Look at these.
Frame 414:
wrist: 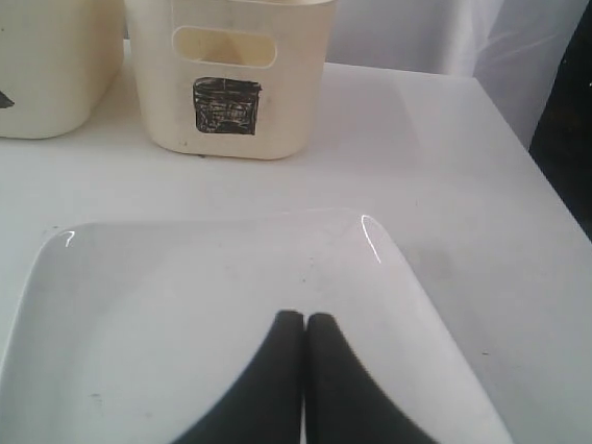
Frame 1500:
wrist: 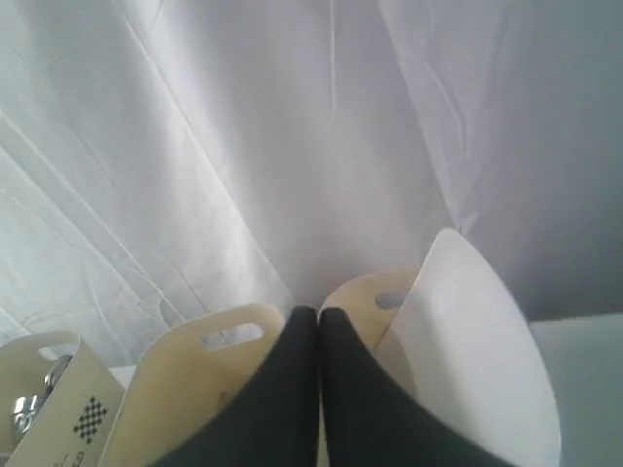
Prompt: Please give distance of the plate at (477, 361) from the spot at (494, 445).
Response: 64 mm

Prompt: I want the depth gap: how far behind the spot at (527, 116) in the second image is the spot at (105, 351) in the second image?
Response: 452 mm

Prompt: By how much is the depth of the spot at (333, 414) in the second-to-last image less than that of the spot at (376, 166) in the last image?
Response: 476 mm

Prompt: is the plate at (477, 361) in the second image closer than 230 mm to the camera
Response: no

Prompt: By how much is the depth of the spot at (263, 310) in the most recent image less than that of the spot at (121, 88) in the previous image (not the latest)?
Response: 81 mm

